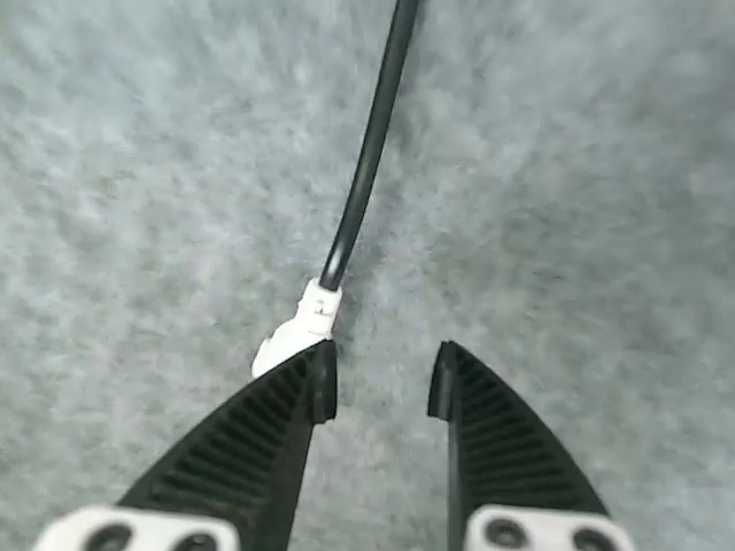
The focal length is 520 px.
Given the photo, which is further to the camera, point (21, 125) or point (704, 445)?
point (704, 445)

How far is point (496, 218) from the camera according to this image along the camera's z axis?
0.15 metres

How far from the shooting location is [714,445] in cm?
18.5

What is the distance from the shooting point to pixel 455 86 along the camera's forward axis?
139 mm

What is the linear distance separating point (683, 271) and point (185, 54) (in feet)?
0.51

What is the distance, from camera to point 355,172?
0.453 ft

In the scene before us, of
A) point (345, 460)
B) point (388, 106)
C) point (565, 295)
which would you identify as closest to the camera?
point (388, 106)

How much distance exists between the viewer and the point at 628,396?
17.5 cm

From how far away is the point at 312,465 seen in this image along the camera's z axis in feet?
0.60

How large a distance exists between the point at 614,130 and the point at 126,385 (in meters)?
0.17

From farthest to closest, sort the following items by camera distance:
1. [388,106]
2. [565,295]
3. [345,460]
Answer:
[345,460] → [565,295] → [388,106]

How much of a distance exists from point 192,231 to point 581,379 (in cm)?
13.2

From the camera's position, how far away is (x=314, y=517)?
19.2 centimetres

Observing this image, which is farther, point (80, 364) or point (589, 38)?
point (80, 364)

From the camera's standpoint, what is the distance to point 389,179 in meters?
0.15

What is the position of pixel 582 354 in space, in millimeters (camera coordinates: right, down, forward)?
(66, 25, 169)

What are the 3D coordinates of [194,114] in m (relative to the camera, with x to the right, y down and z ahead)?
(-0.049, -0.043, 0.139)

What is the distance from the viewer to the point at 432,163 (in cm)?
14.6

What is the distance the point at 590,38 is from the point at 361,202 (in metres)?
0.07

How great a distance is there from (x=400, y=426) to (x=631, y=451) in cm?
8.3

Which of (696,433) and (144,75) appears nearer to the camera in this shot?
(144,75)

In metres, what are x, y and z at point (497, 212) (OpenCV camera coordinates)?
(0.035, -0.019, 0.152)

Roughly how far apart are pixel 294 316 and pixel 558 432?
9.9cm
